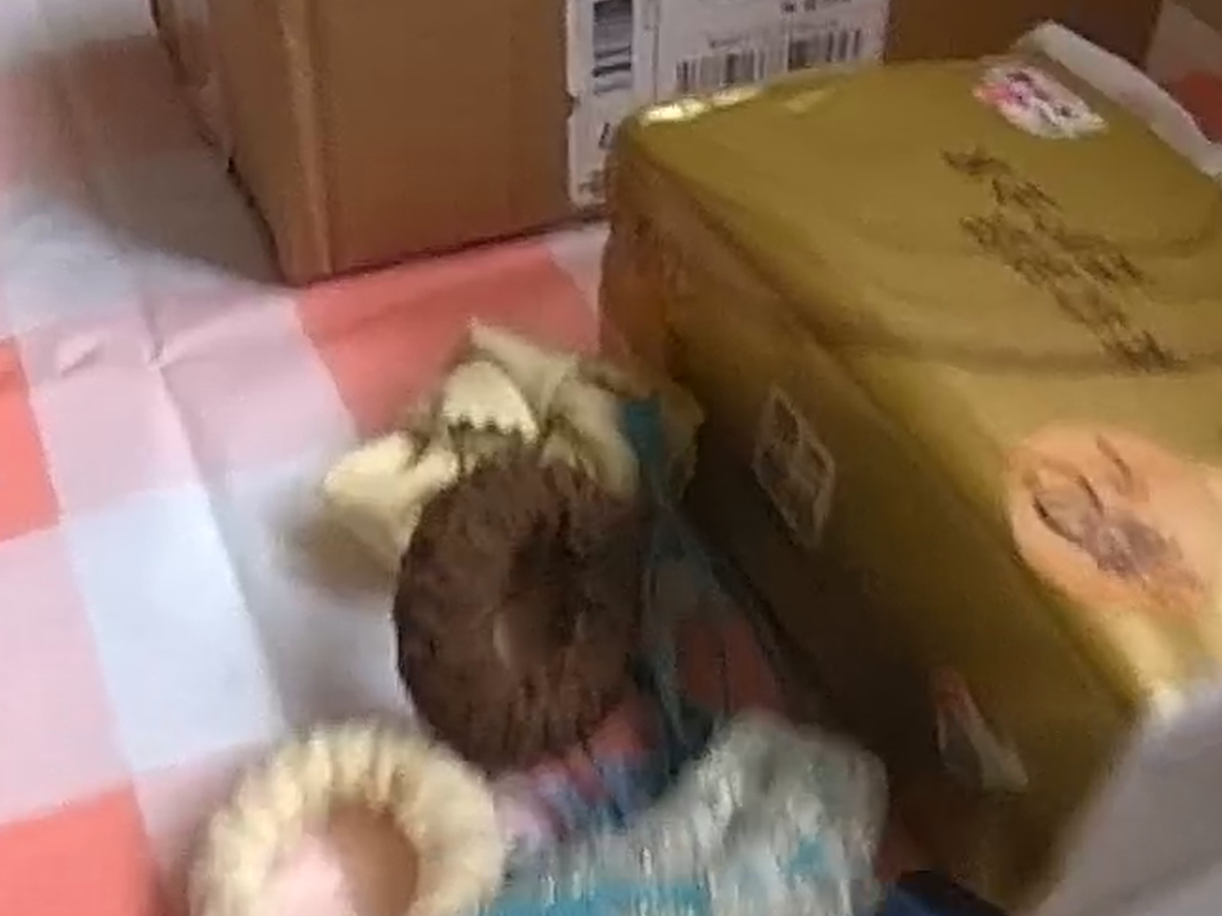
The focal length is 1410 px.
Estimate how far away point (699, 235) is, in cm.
20.6
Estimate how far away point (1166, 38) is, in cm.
36.0
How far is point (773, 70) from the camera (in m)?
0.274
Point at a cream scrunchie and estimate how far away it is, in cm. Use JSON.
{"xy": [363, 767], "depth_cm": 19.2}
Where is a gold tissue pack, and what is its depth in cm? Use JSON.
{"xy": [1098, 512], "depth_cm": 15.6}
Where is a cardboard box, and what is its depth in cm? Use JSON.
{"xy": [395, 112], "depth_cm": 25.5}
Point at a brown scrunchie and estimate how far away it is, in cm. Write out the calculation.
Pixel: (522, 571)
Edges: (485, 766), (547, 459)
Span in the image = sqrt((547 - 485)^2 + (766 - 459)^2) = 313 px
Physical span ≈ 4.6 cm
Distance = focal length * physical span / span in the image = 1410 * 4.6 / 313 = 20.7 cm
